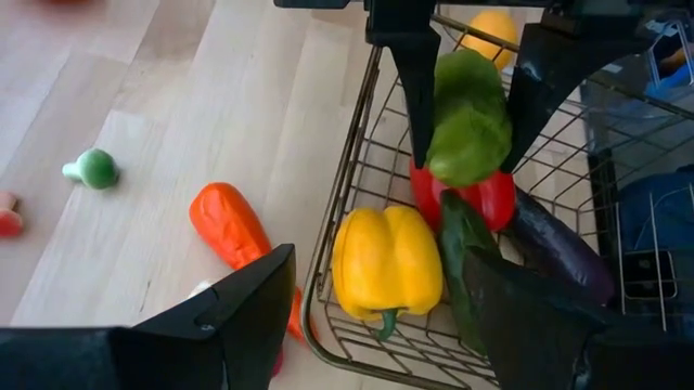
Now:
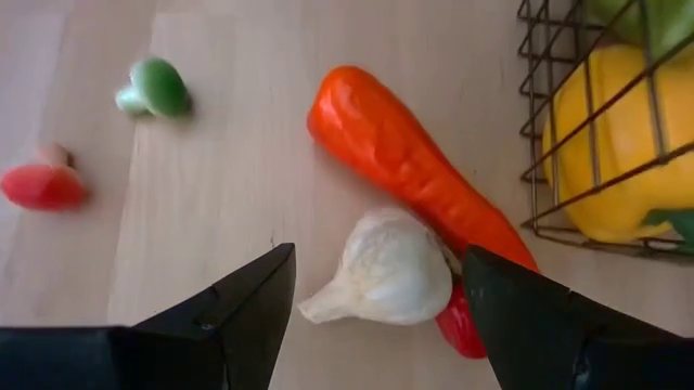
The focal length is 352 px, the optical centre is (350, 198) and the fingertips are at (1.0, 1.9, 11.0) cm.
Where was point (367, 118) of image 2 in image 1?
[225, 218]
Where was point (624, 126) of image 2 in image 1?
[356, 258]
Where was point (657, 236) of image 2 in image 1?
[369, 323]
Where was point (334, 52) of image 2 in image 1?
[229, 160]
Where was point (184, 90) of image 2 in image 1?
[115, 171]
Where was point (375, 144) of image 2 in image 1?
[225, 235]
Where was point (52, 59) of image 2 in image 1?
[24, 130]
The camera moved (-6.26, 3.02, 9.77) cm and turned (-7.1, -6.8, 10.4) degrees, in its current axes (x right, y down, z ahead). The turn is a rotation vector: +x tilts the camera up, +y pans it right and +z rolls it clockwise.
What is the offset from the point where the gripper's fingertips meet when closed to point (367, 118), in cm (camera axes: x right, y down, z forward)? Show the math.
Same point in image 1: (225, 218)
Lens distortion: small
Corrected for the turn = (225, 218) rotated by (7.1, 6.8, -10.4) degrees = (272, 192)
Shift in x = 272 − 367 = -95 px
Pixels from centre = 272 − 350 = -78 px
Depth = (focal length × move right − pixels from centre × move ahead) / shift = (352 × (-6.26) − (-78) × 9.77) / (-95) = (-2203.52 − (-762.06)) / (-95) = -1441.46 / (-95) = 15.2 cm
Right of the camera = (x − centre x) × depth / focal length = (367 − 350) × 15.2 / 352 = 0.7 cm
Down from the camera = (y − centre y) × depth / focal length = (118 − 198) × 15.2 / 352 = -3.5 cm
From the fingertips = (right, down, depth) − fingertips = (0.7, -3.5, 15.2) − (1.0, 1.9, 11.0) = (-0.3, -5.4, 4.2) cm
Between the fingers? no
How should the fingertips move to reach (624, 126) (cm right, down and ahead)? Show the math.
Same point in image 1: (356, 258)
Lens distortion: small
Corrected for the turn = (356, 258) rotated by (7.1, 6.8, -10.4) degrees = (404, 209)
Shift in x = 404 − 624 = -220 px
Pixels from centre = 404 − 350 = 54 px
Depth = (focal length × move right − pixels from centre × move ahead) / shift = (352 × (-6.26) − 54 × 9.77) / (-220) = (-2203.52 − 527.58) / (-220) = -2731.1 / (-220) = 12.4 cm
Right of the camera ≈ 9.8 cm
Down from the camera ≈ -2.6 cm
From the fingertips = (right, down, depth) − fingertips = (9.8, -2.6, 12.4) − (1.0, 1.9, 11.0) = (8.8, -4.5, 1.4) cm
Between the fingers? no
